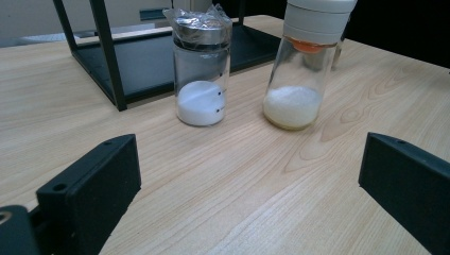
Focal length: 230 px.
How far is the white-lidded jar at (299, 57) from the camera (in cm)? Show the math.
True span ≈ 6.2 cm
Endpoints: (277, 51), (333, 68)
Span in the image = √((333 - 277)² + (68 - 51)²) = 59 px
Distance from the camera = focal length × true span / span in the image = 230 × 6.2 / 59 = 24.2 cm
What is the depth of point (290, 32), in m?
0.215
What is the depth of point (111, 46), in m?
0.232
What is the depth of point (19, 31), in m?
1.223
